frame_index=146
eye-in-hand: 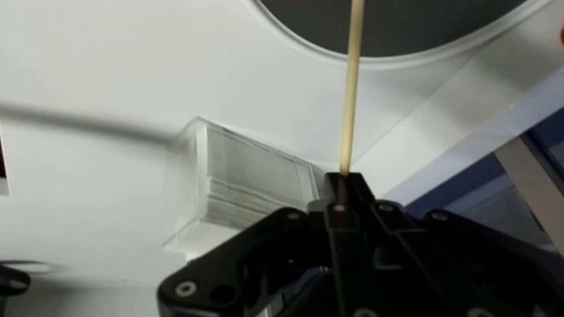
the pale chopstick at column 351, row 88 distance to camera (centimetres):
17.8
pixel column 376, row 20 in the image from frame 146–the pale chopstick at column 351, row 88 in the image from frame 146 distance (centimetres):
25.4
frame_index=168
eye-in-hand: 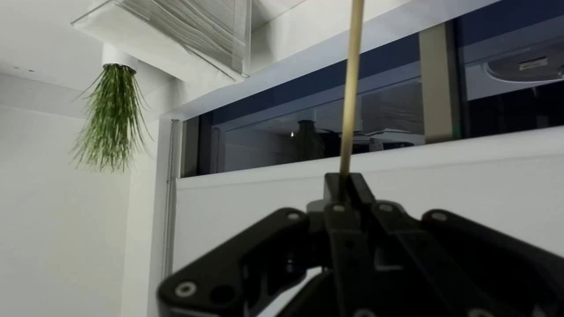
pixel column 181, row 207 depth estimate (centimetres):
104.9
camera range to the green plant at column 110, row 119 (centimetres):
74.5
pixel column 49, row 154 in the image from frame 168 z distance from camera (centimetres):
105.5
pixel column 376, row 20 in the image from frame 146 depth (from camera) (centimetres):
38.5
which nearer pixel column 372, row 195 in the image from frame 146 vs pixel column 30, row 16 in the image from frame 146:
pixel column 372, row 195 in the image from frame 146
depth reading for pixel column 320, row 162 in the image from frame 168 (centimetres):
66.1
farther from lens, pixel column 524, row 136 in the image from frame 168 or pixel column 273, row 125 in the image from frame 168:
pixel column 273, row 125 in the image from frame 168
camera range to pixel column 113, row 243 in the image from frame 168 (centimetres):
111.3
